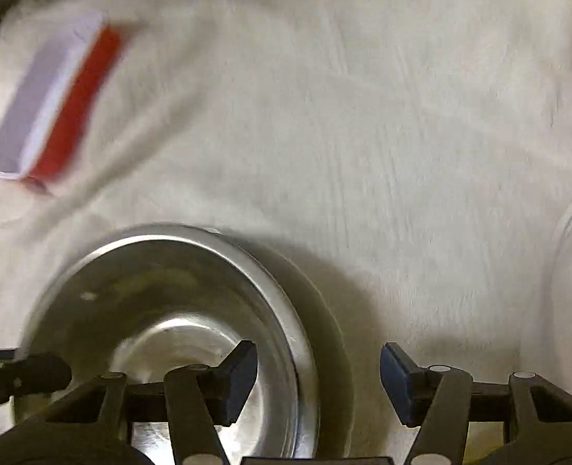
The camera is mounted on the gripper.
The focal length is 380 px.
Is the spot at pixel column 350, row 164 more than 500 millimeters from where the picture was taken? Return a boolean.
false

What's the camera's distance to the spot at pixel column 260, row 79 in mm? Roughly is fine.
303 millimeters

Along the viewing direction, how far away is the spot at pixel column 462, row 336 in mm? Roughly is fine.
191 millimeters

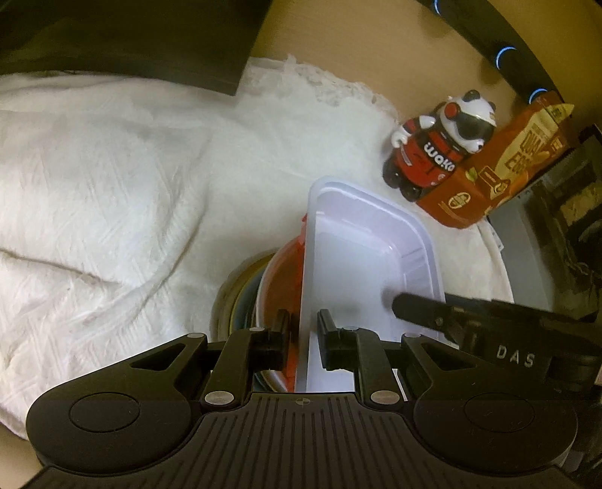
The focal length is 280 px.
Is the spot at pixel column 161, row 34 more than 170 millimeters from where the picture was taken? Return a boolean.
true

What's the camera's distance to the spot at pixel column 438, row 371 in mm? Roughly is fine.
66 millimeters

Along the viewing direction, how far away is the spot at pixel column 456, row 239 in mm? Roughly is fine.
531 millimeters

